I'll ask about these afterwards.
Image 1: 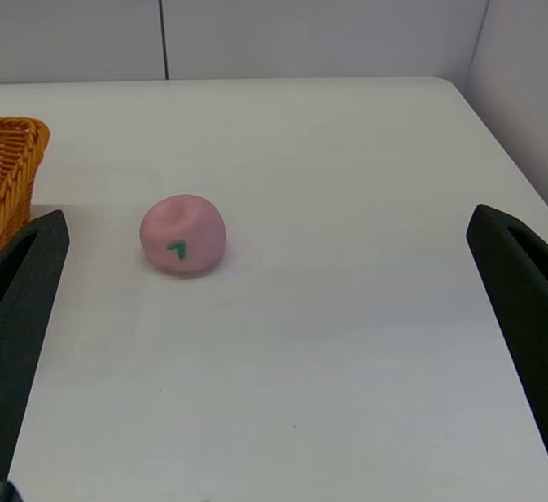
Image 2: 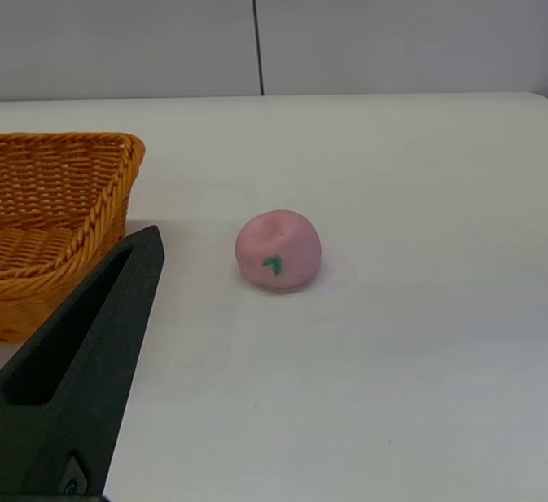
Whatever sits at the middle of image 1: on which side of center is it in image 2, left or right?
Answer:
Right.
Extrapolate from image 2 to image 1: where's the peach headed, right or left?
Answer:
Left.
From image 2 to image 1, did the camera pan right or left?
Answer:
Right.
